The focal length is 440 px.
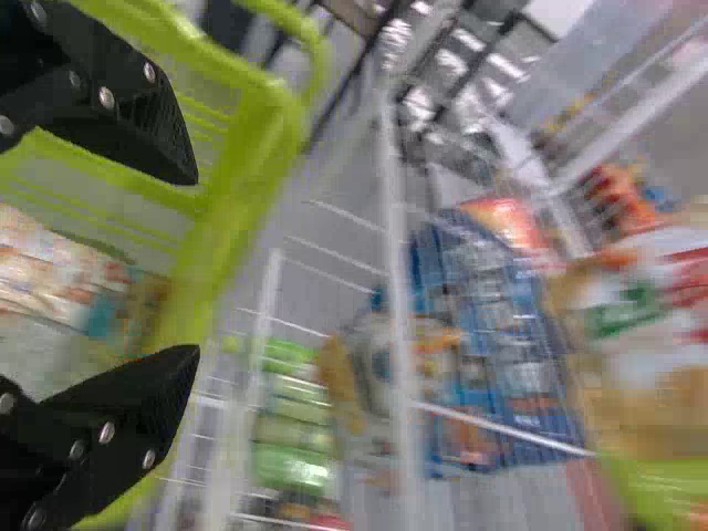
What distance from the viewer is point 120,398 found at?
0.131 m

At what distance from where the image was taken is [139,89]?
4.38 inches

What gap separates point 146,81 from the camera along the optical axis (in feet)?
0.371

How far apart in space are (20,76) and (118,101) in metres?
0.021

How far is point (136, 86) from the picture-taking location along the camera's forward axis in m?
0.110

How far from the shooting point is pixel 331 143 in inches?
87.73

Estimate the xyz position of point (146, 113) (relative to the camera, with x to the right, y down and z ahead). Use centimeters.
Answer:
(-5.6, -4.0, 11.5)

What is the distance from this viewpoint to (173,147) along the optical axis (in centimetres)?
12.9

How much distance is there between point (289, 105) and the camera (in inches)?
10.46

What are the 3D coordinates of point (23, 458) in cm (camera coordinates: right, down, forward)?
(-8.0, 4.7, 10.3)

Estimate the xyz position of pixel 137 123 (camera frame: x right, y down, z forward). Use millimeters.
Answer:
(-57, -36, 112)

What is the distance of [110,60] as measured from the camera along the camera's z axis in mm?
101

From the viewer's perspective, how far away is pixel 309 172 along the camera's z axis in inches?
81.89
